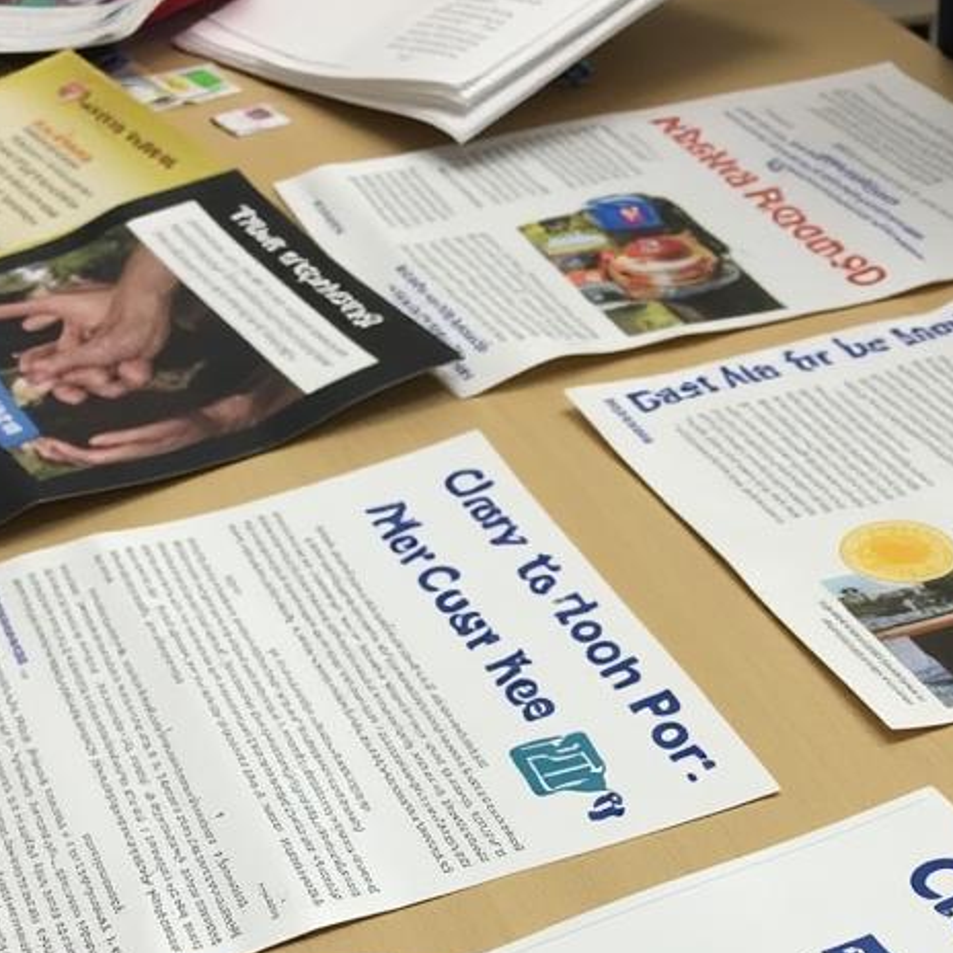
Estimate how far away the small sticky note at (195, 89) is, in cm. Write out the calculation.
Edge pixels: (148, 100), (241, 86)
Real size ≈ 5.4 cm
Apparent size = √((241 − 148)² + (100 − 86)²) = 94 px
Focal length ≈ 1960 px
Distance = focal length × real size ÷ apparent size = 1960 × 5.4 ÷ 94 = 112.6 cm
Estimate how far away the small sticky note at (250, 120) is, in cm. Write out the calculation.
Edge pixels: (216, 128), (287, 114)
Real size ≈ 4.0 cm
Apparent size = √((287 − 216)² + (128 − 114)²) = 72 px
Distance = focal length × real size ÷ apparent size = 1960 × 4.0 ÷ 72 = 108.9 cm
